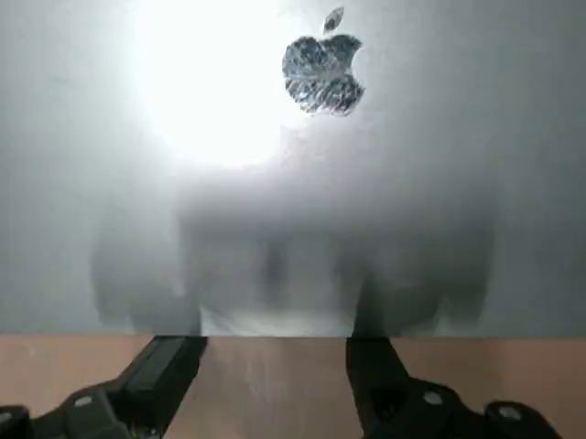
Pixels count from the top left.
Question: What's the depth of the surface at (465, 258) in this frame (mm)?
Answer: 116 millimetres

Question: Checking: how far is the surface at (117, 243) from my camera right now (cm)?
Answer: 12.1 centimetres

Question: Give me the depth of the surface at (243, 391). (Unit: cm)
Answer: 15.8 centimetres

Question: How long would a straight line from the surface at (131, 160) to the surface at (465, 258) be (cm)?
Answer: 11.3 centimetres

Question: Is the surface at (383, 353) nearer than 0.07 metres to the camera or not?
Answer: No

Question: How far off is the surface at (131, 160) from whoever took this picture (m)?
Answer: 0.112 metres

